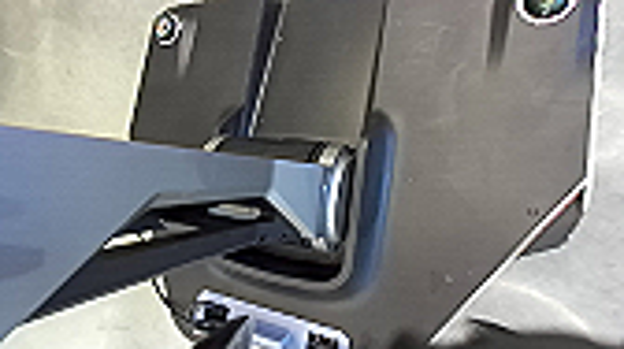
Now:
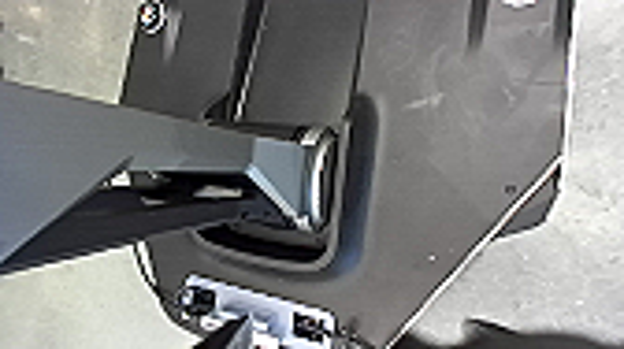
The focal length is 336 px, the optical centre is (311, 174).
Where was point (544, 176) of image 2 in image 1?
[566, 200]
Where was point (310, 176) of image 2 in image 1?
[327, 196]
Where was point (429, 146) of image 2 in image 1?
[447, 165]
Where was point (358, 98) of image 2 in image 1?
[373, 115]
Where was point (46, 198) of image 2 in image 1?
[75, 245]
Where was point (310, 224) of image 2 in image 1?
[325, 242]
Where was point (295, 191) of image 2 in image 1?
[312, 212]
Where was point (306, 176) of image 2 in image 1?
[324, 196]
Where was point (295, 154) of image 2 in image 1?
[312, 175]
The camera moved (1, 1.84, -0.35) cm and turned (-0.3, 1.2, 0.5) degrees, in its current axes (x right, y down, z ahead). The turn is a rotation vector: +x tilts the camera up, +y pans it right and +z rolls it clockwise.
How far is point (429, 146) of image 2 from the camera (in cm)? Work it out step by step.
Match in image 1: (447, 165)
Lens distortion: small
Without the rotation = (447, 165) rotated by (0.3, -1.2, -0.5) degrees = (439, 162)
Parallax in y = 162 - 146 = 16 px
Pixels from centre = 162 - 174 = -12 px
Depth = (focal length · move down - pixels from centre · move ahead) / parallax = (336 · 1.84 - (-12) · (-0.35)) / 16 = (618.24 - 4.2) / 16 = 614.04 / 16 = 38.4 cm
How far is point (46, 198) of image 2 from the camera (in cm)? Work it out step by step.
Match in image 1: (75, 245)
Lens distortion: small
Without the rotation = (75, 245) rotated by (0.3, -1.2, -0.5) degrees = (65, 246)
Parallax in y = 246 - 198 = 48 px
Pixels from centre = 246 - 174 = 72 px
Depth = (focal length · move down - pixels from centre · move ahead) / parallax = (336 · 1.84 - 72 · (-0.35)) / 48 = (618.24 - (-25.2)) / 48 = 643.44 / 48 = 13.4 cm
